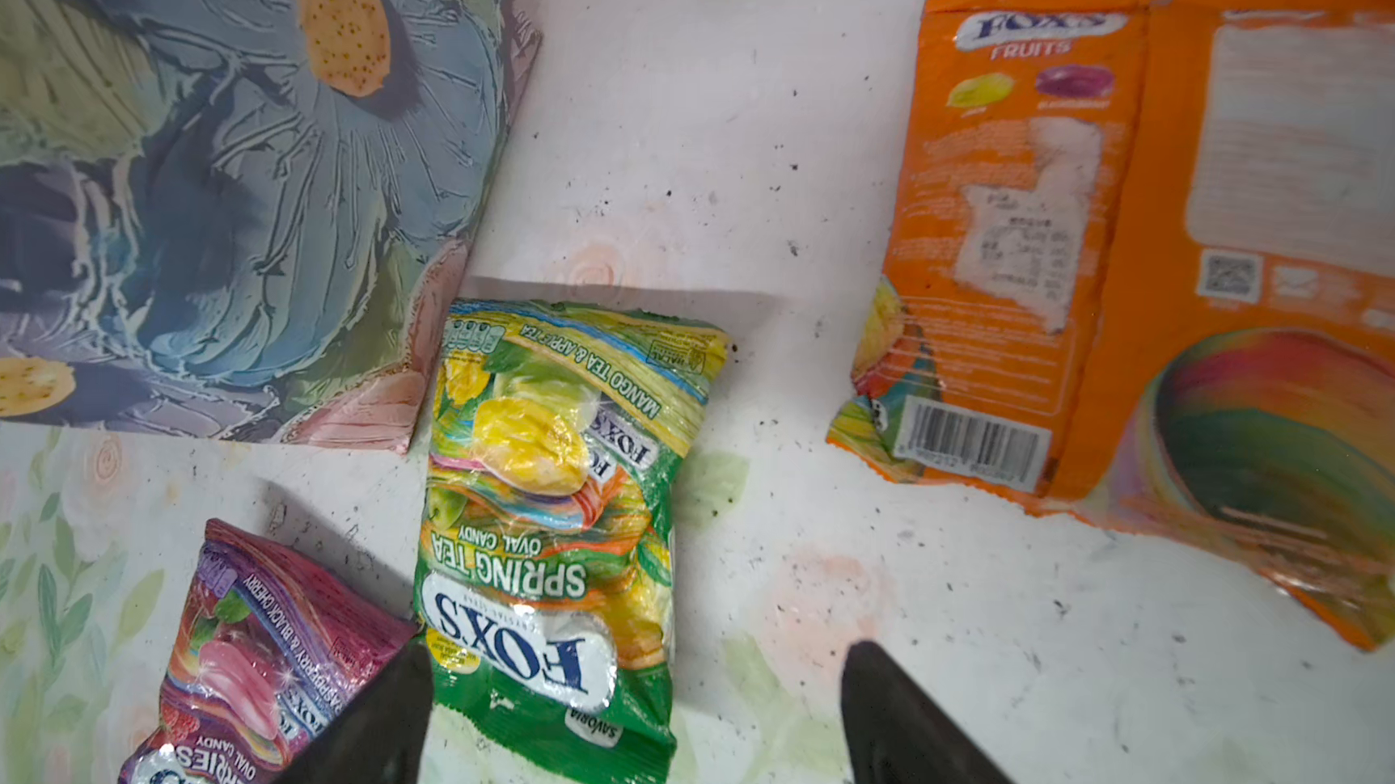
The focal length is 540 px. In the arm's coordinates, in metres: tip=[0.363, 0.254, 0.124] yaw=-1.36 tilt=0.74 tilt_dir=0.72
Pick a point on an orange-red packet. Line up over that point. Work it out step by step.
Orange-red packet: pixel (1146, 333)
Spot straight below the gripper: (767, 560)
Offset right in the picture ≈ 0.102 m
Offset up in the picture ≈ 0.063 m
Picture right, in the arm's axes = (cos(yaw), sin(yaw)) = (cos(-1.36), sin(-1.36)) = (0.209, -0.978)
Picture up, in the arm's axes = (-sin(yaw), cos(yaw)) = (0.978, 0.209)
Move = offset right × picture right + offset up × picture up = 0.102 × (0.209, -0.978) + 0.063 × (0.978, 0.209) = (0.083, -0.087) m
Target = tip + move = (0.363, 0.254) + (0.083, -0.087) = (0.446, 0.167) m
Length of the move = √(0.083² + (-0.087)²) = 0.120 m
Lined up before the move (within 0.02 m)? 0.120 ≥ 0.02, so no
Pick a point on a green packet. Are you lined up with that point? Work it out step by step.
Green packet: pixel (574, 390)
Spot straight below the gripper: (767, 560)
Offset right in the picture ≈ -0.060 m
Offset up in the picture ≈ 0.055 m
Picture right, in the arm's axes = (cos(yaw), sin(yaw)) = (cos(-1.36), sin(-1.36)) = (0.209, -0.978)
Picture up, in the arm's axes = (-sin(yaw), cos(yaw)) = (0.978, 0.209)
Move = offset right × picture right + offset up × picture up = -0.060 × (0.209, -0.978) + 0.055 × (0.978, 0.209) = (0.041, 0.070) m
Target = tip + move = (0.363, 0.254) + (0.041, 0.070) = (0.404, 0.324) m
Length of the move = √(0.041² + 0.070²) = 0.081 m
Lined up (within 0.02 m)? 0.081 ≥ 0.02, so no
